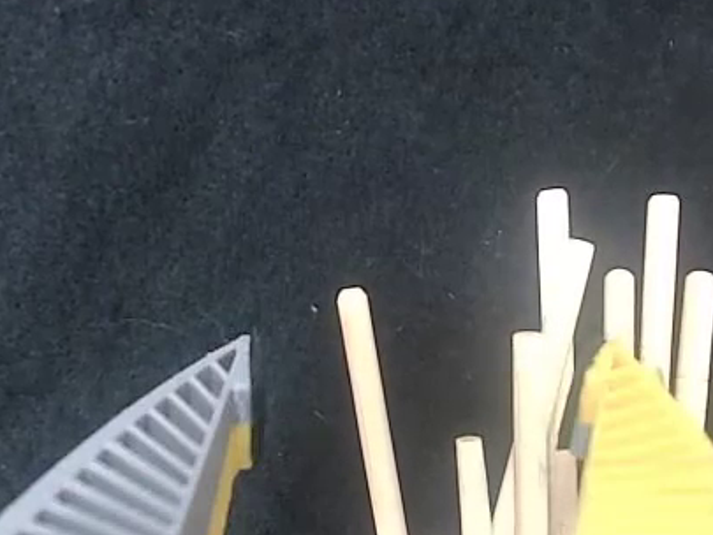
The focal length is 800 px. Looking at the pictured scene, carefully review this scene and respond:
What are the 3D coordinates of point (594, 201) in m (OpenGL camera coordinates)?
(0.046, 0.013, -0.156)

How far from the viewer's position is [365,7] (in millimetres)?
153

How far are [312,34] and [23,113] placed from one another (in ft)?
0.183

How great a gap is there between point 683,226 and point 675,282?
11 millimetres

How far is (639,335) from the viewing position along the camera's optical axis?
0.157 meters

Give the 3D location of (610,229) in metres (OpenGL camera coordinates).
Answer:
(0.049, 0.007, -0.156)

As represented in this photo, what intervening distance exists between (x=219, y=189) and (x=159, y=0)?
3.7cm

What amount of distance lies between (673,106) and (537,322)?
5.0 centimetres

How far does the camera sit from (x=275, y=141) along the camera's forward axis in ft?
0.494

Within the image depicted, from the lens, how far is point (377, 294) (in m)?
0.152

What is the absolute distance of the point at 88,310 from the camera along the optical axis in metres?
0.147

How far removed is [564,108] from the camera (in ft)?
0.510

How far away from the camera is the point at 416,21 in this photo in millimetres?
153

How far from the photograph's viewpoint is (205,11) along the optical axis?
0.150 m

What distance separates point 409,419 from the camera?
0.151 meters

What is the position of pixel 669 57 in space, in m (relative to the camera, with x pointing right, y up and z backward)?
(0.061, 0.041, -0.157)

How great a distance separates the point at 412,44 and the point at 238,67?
34 millimetres

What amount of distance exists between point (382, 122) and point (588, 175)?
0.041m
